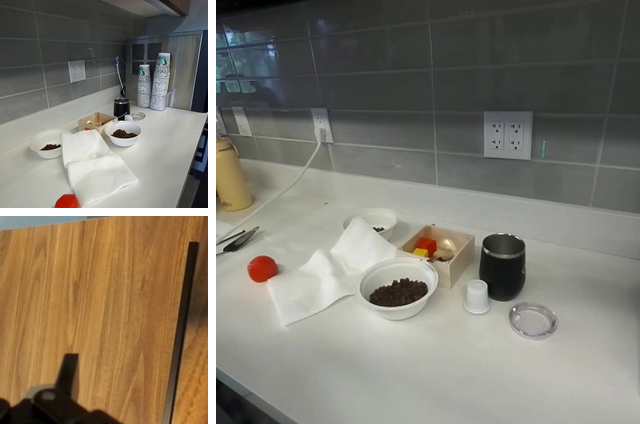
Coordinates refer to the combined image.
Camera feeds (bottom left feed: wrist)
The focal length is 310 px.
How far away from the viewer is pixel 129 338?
1.412 ft

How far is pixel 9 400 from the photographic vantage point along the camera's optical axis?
1.989 ft

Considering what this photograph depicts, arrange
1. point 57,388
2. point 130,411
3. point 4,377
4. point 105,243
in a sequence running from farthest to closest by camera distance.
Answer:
point 4,377 → point 105,243 → point 130,411 → point 57,388

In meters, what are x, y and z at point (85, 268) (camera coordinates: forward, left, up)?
(0.494, 0.029, 0.080)

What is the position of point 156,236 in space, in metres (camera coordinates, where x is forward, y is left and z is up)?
(0.414, -0.069, 0.110)

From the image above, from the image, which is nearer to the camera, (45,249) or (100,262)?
(100,262)

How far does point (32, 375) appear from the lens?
22.19 inches

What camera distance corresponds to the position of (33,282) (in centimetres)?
57.9

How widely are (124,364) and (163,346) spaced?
67 mm

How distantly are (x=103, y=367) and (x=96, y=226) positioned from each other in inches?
8.44

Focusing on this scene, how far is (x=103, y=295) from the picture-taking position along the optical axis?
1.530 ft

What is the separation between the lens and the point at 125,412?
42.7 centimetres

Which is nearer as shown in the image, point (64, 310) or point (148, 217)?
point (148, 217)

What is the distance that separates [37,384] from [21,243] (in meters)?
0.272

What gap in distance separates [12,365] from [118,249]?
1.036 feet

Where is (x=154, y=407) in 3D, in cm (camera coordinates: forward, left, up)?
(39.9, -6.5, -11.2)

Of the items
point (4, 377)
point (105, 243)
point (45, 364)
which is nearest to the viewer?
point (105, 243)

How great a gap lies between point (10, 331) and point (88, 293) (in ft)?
0.707

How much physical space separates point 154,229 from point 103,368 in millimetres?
206

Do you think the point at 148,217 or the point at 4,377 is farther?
the point at 4,377

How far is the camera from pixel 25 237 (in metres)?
0.605

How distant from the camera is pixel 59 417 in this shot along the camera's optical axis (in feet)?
0.328

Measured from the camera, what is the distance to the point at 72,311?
506 millimetres
